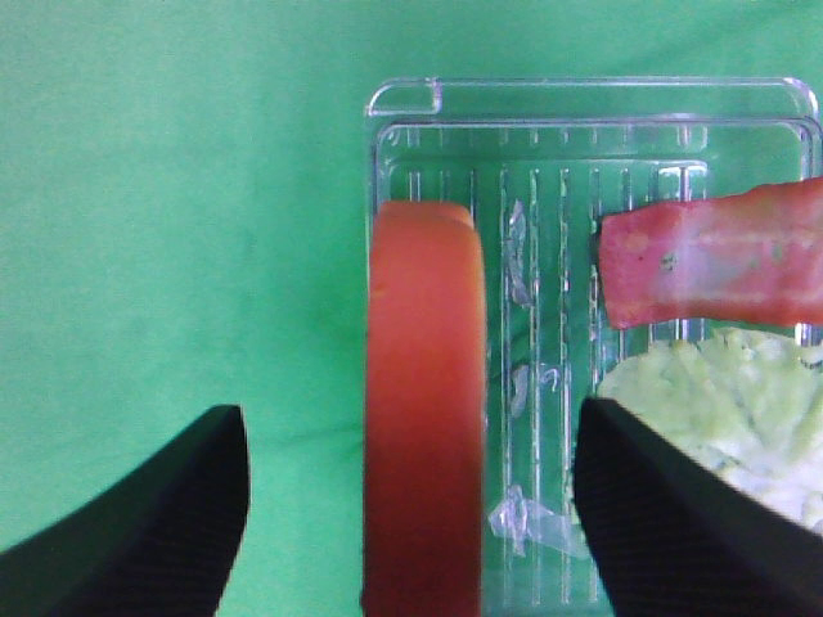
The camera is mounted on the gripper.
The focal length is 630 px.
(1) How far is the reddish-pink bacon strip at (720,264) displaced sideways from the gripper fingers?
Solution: Right 4.2 in
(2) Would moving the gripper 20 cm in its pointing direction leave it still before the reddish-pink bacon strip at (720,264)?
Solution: Nope
